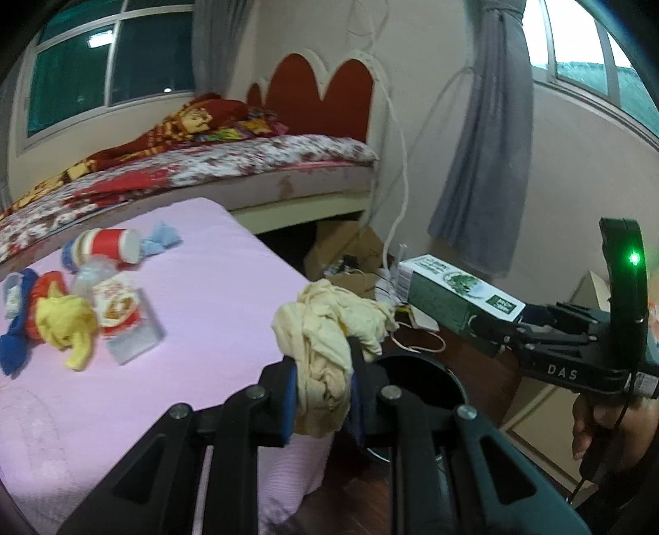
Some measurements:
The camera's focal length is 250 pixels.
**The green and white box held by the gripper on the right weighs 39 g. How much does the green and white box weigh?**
39 g

**quick q: the black bin located at (416, 383) under 96 centimeters from the cam?**
yes

**Which of the point located at (120, 309) and the pink table located at (206, 288) is the camera farther from? Reply in plain English.**
The pink table lies farther out.

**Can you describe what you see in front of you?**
I see a bedroom where my gripper is holding a pale yellow cloth beside a pink-covered surface with assorted items on it, while another gripper at the right holds a green and white box near a bed with a heart-shaped headboard.

**The red paper cup located at (107, 247) nearer to the lens than the crumpled beige cloth wad located at (330, 329)?**
no

**How much distance separates the camera from the pale blue scrap located at (163, 239)? Reply in plain English.**
33.2 centimeters or so.

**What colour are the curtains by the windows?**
Grey

